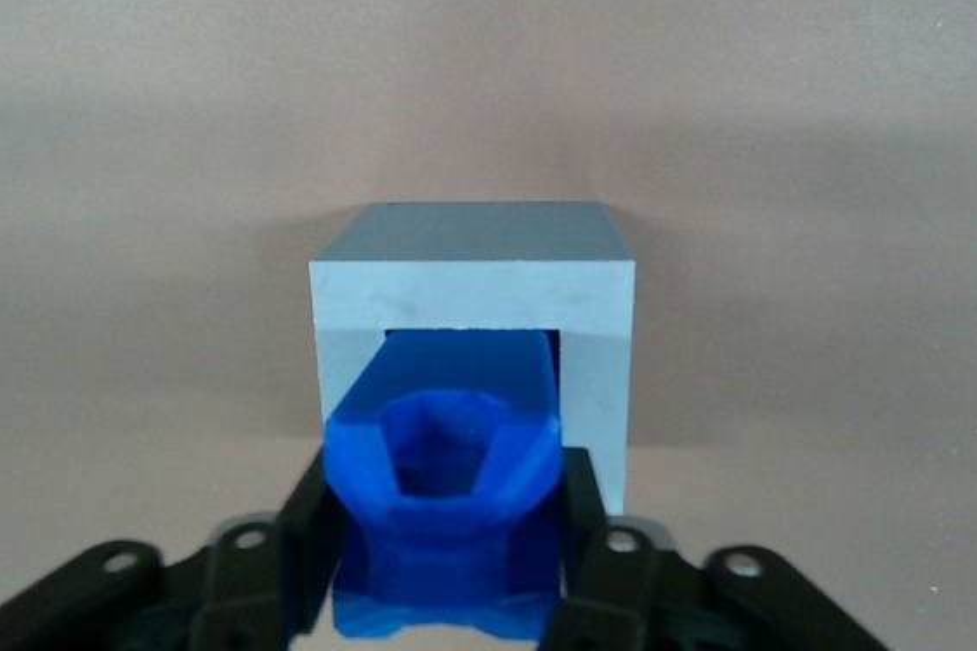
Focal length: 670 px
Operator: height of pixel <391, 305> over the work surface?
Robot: approx. 7.8 centimeters
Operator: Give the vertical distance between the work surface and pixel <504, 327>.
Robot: approx. 7.8 centimeters
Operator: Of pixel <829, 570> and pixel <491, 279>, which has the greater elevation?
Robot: pixel <491, 279>
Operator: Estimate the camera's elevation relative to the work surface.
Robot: approx. 25.3 centimeters
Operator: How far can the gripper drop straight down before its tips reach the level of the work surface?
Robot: approx. 11.7 centimeters
